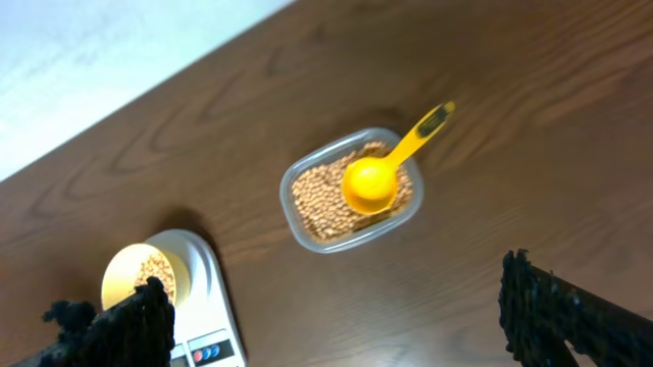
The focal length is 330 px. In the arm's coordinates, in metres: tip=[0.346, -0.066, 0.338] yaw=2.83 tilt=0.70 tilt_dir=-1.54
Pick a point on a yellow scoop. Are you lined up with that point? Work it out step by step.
Yellow scoop: at (370, 187)
Where the gripper would land if it went straight down: (398, 268)
Offset right in the picture ≈ -0.024 m
Offset up in the picture ≈ 0.093 m
Picture right, in the arm's axes = (cos(yaw), sin(yaw)) = (cos(2.83), sin(2.83)) = (-0.952, 0.307)
Picture up, in the arm's axes = (-sin(yaw), cos(yaw)) = (-0.307, -0.952)
Move = offset right × picture right + offset up × picture up = -0.024 × (-0.952, 0.307) + 0.093 × (-0.307, -0.952) = (-0.006, -0.096) m
Goal = tip + move = (0.346, -0.066) + (-0.006, -0.096) = (0.340, -0.162) m
Length of the move = √((-0.006)² + (-0.096)²) = 0.096 m
Lined up (within 0.02 m)? 0.096 ≥ 0.02, so no
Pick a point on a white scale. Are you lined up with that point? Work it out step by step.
White scale: at (207, 341)
Where the gripper would land if it went straight down: (398, 268)
Offset right in the picture ≈ -0.262 m
Offset up in the picture ≈ -0.101 m
Picture right, in the arm's axes = (cos(yaw), sin(yaw)) = (cos(2.83), sin(2.83)) = (-0.952, 0.307)
Picture up, in the arm's axes = (-sin(yaw), cos(yaw)) = (-0.307, -0.952)
Move = offset right × picture right + offset up × picture up = -0.262 × (-0.952, 0.307) + (-0.101) × (-0.307, -0.952) = (0.280, 0.016) m
Goal = tip + move = (0.346, -0.066) + (0.280, 0.016) = (0.626, -0.050) m
Length of the move = √(0.280² + 0.016²) = 0.280 m
Lined up (within 0.02 m)? 0.280 ≥ 0.02, so no
